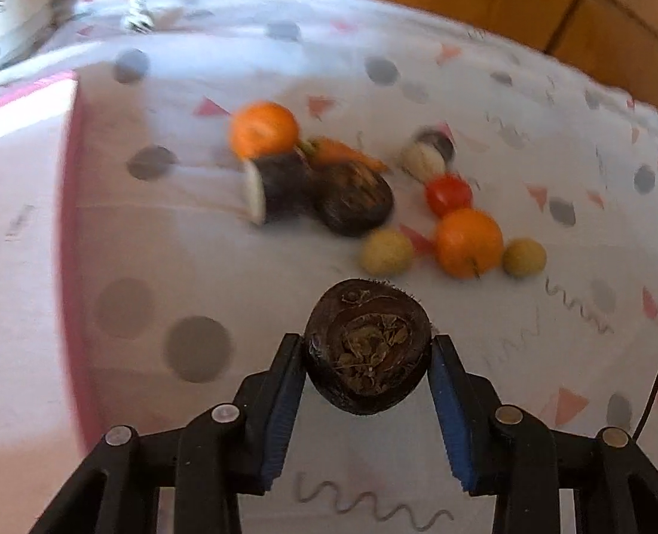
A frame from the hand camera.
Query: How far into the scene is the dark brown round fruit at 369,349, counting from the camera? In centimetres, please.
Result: 11.0 cm
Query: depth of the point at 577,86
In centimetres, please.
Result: 40.5 cm
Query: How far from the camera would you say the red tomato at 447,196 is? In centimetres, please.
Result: 21.3 cm
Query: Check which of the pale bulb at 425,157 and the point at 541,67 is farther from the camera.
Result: the point at 541,67
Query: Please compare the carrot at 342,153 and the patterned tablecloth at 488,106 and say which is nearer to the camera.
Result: the carrot
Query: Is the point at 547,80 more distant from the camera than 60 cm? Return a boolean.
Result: false
